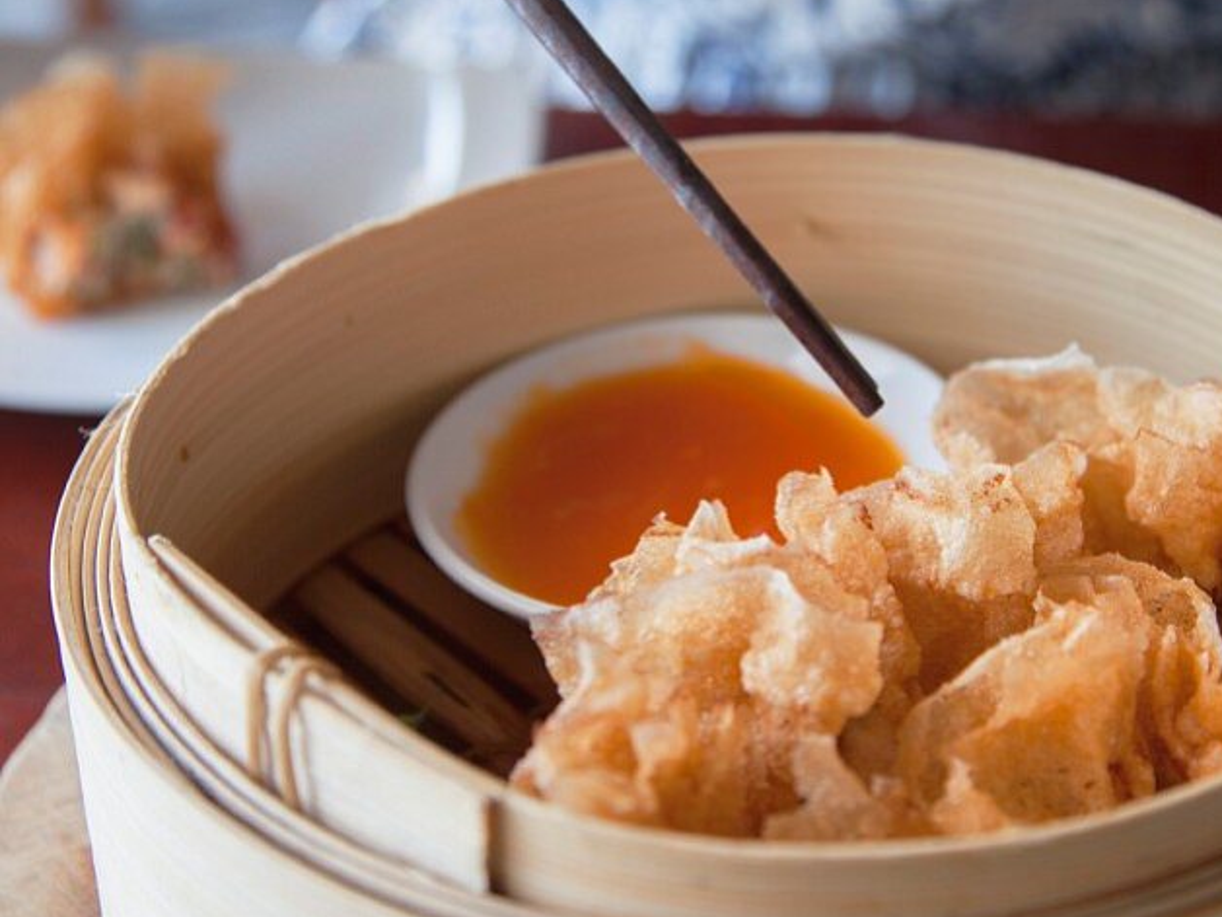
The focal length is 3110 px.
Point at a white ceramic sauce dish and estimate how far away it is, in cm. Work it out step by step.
Location: (621, 355)
Opposite edges: (407, 476), (896, 347)
Apparent span = sqrt((896 - 407)^2 + (476 - 347)^2) = 506 px
True span: about 8.0 cm
Distance = focal length * true span / apparent span = 3110 * 8.0 / 506 = 49.2 cm
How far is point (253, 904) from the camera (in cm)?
36.7
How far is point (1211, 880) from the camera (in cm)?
35.8
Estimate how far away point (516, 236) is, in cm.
49.3
